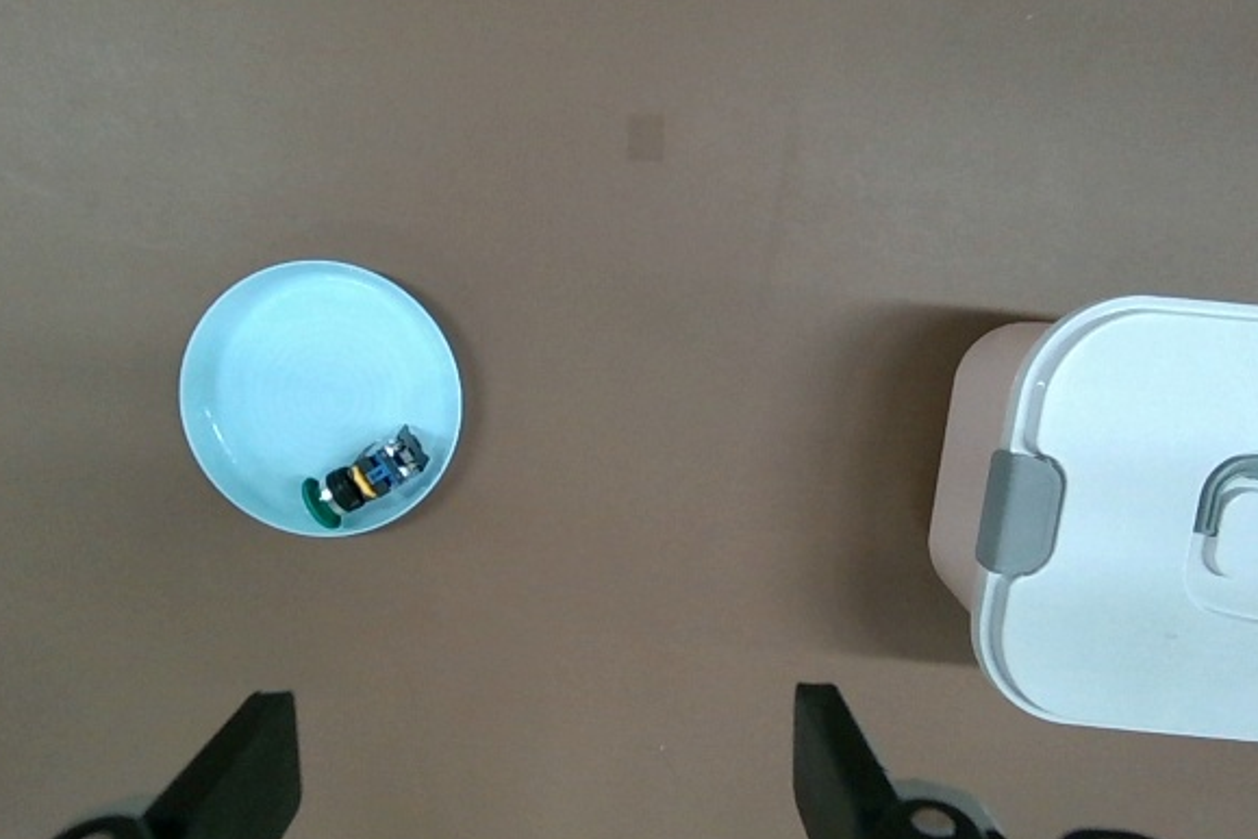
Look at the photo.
If this photo were rotated 90 degrees counterclockwise, would the blue plate seen at x=316, y=355 end up nearer the top or bottom?
bottom

Claim one: the blue plate seen at x=316, y=355 is longer than the grey latch seen at x=1024, y=490. Claim two: the blue plate seen at x=316, y=355 is shorter than the grey latch seen at x=1024, y=490. Which one can be rejected, claim two or claim one?
claim two

Suppose the grey latch seen at x=1024, y=490 and the blue plate seen at x=316, y=355 traded containers that were each made to measure. Which would end up with spare room, the blue plate seen at x=316, y=355 or the grey latch seen at x=1024, y=490?
the grey latch

